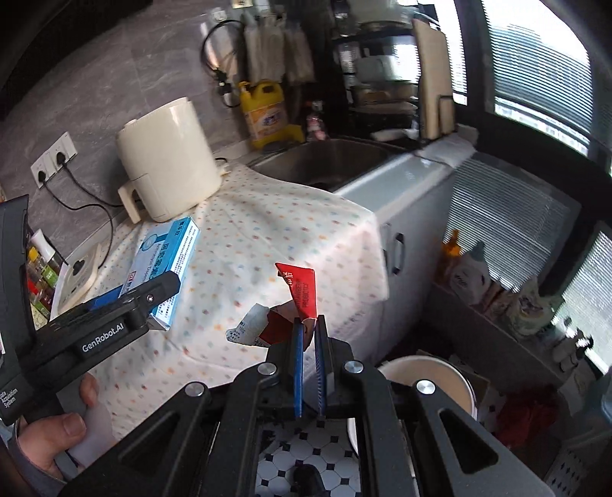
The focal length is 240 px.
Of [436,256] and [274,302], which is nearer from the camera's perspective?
[274,302]

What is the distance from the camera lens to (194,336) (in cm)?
25.2

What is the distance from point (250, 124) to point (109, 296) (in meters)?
0.676

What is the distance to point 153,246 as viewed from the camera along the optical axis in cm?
18.9

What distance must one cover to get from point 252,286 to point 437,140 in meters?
0.600

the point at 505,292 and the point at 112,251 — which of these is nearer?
the point at 112,251

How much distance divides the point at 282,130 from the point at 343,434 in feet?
4.049

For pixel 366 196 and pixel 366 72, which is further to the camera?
pixel 366 72

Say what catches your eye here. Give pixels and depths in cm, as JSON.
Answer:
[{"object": "yellow detergent bottle", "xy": [264, 114], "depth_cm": 63.1}, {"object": "dish rack", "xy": [386, 77], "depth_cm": 48.0}, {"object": "low ledge", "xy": [482, 325], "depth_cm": 70.4}, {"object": "sink", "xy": [328, 161], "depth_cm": 68.6}]

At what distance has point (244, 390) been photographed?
64 mm

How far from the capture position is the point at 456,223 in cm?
72.6

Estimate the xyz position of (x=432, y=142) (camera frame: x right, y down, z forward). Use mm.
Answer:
(335, -316, 497)

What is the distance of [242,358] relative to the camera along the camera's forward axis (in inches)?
11.68

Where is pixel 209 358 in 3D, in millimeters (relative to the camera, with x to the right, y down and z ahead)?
(-120, 120, 260)

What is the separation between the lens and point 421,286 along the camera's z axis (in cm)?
74.4

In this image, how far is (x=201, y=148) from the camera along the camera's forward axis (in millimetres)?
448

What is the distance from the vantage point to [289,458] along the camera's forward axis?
78.4 centimetres

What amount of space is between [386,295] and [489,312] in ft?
1.956
